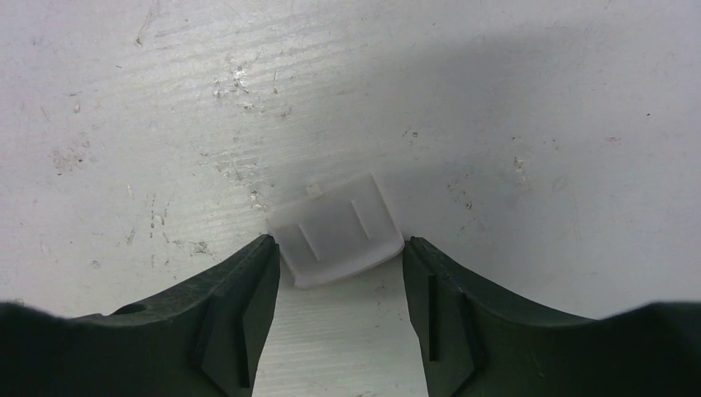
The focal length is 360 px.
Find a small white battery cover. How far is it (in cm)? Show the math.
Pixel: (337, 230)
Edges: (319, 194), (352, 275)
Size in pixels = sqrt((352 - 319)^2 + (275 - 194)^2) = 87 px
Physical size: about 3.8 cm
Distance = focal length * physical size / size in pixels = 360 * 3.8 / 87 = 15.7 cm
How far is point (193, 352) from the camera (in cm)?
6.7
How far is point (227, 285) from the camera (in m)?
0.090
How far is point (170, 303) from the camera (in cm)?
7.7
